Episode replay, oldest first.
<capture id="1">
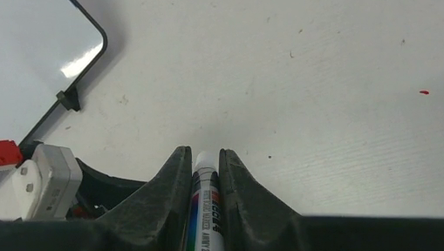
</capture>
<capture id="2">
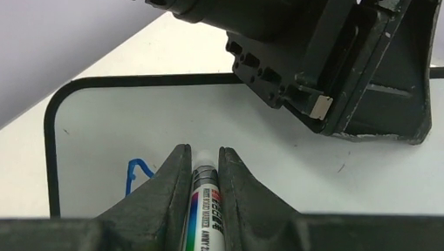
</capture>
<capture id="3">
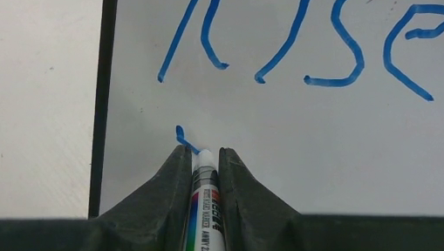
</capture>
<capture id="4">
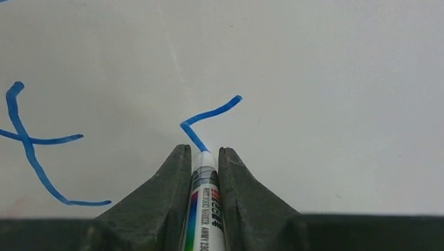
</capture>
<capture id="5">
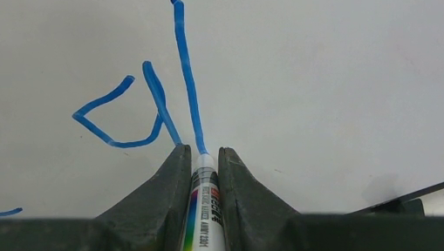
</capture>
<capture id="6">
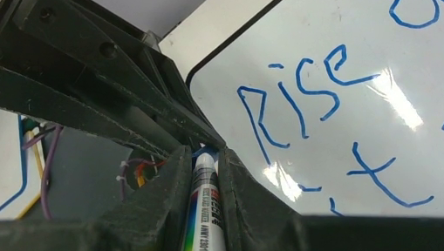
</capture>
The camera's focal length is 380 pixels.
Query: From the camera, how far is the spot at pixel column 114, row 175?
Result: Approximately 26 inches.
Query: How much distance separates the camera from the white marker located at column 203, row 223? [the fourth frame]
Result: Close to 4 inches.
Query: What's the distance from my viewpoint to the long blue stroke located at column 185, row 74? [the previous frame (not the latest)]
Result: Approximately 6 inches.
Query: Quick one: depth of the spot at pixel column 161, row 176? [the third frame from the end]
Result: 4 inches, roughly.
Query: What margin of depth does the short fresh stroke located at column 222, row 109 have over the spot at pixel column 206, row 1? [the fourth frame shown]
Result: That's about 1 inch.
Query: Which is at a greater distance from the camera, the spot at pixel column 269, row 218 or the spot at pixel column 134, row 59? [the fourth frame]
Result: The spot at pixel column 134, row 59 is further away.
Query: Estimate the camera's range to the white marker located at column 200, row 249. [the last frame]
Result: Close to 3 inches.
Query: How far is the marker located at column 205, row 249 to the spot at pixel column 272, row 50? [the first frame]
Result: Approximately 14 inches.
